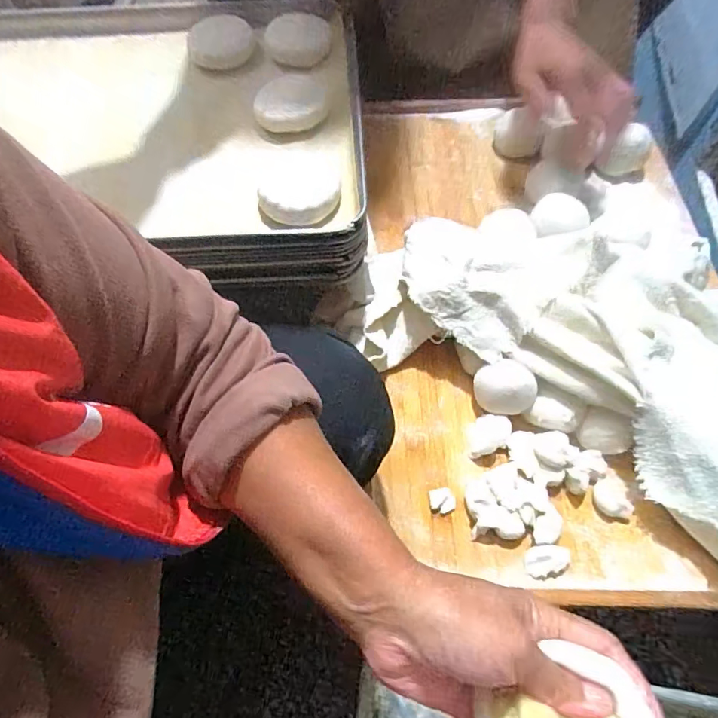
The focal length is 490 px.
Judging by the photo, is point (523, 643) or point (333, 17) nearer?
point (523, 643)

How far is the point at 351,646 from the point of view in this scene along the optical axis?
633mm

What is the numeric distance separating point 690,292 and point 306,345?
1.302 ft

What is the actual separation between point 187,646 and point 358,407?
45.4 centimetres

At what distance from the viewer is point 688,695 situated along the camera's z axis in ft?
1.23

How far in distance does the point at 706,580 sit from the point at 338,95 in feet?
1.92

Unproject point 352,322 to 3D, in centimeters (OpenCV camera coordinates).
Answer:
(-1.1, -4.1, 56.2)

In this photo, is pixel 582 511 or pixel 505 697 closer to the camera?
pixel 505 697

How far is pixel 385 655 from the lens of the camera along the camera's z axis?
0.25m

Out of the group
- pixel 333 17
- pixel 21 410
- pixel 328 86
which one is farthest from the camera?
pixel 333 17

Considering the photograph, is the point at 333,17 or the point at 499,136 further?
the point at 499,136

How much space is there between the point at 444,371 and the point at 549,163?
0.32 metres

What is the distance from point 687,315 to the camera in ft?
1.76

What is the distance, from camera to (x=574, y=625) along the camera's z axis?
0.27 metres

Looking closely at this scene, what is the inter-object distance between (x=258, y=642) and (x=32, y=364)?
0.60m

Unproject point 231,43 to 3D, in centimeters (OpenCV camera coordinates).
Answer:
(-16.2, -39.2, 60.9)

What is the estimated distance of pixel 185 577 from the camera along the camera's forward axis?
653mm

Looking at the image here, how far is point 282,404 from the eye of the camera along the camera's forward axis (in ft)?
0.92

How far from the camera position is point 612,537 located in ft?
1.57

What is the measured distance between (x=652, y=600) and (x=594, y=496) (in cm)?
9.3

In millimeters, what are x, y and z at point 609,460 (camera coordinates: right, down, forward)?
(247, 104, 517)

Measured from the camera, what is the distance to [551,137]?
65.0 cm

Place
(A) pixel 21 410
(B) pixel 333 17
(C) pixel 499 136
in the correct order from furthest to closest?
(C) pixel 499 136, (B) pixel 333 17, (A) pixel 21 410
